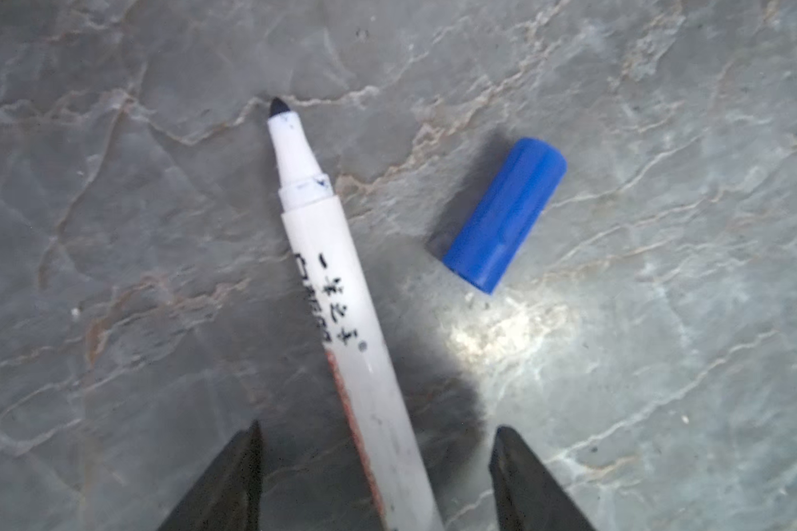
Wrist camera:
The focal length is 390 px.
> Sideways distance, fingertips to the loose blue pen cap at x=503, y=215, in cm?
My estimate is 3.2 centimeters right.
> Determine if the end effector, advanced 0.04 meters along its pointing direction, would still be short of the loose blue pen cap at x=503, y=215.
No.
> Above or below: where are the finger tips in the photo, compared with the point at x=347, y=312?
In the photo, the finger tips are below the point at x=347, y=312.
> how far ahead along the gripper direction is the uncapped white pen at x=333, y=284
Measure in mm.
About 9 millimeters.
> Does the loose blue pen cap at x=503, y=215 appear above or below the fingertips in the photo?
The loose blue pen cap at x=503, y=215 appears above the fingertips in the photo.
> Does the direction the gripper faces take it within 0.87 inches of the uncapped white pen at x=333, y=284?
No.
